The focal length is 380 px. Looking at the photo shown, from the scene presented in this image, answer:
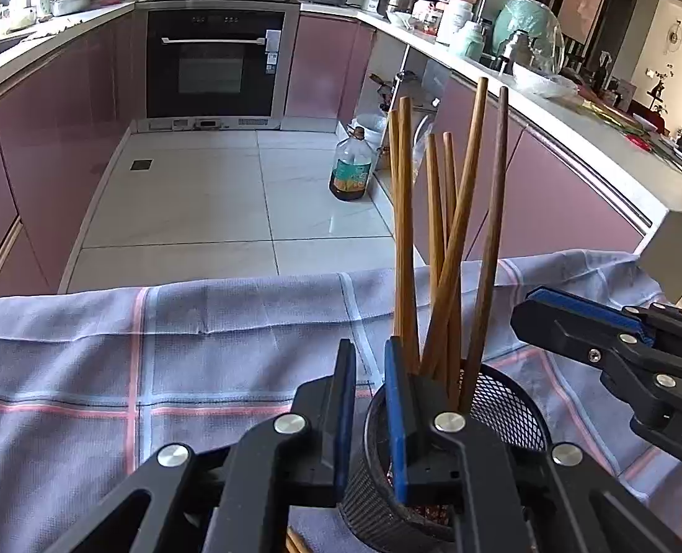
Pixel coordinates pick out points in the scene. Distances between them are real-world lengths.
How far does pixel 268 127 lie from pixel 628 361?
7.512ft

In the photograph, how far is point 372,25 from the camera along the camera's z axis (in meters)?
1.608

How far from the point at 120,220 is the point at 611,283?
1.610m

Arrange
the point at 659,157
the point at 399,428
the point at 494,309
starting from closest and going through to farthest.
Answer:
the point at 399,428 < the point at 494,309 < the point at 659,157

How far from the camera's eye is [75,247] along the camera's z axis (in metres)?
1.133

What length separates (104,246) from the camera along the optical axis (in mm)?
1258

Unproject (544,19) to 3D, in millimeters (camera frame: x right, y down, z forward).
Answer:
(778, -995, 1075)

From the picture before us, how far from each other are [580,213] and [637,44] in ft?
13.658

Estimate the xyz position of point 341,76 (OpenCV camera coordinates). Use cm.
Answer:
(-1.4, -114.8, 198.6)

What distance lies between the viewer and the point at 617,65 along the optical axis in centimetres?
284.8

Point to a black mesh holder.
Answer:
[510, 409]

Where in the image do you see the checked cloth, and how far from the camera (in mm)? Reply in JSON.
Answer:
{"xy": [57, 378], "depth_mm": 204}

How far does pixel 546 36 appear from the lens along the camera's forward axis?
1.109 meters

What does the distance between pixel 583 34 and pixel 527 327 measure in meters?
3.924

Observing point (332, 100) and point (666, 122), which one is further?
point (666, 122)

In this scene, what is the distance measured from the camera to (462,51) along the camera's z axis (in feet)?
3.711

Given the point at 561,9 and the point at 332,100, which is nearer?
the point at 332,100

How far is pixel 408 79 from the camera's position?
140.3cm

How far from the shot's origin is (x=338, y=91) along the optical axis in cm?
206.3
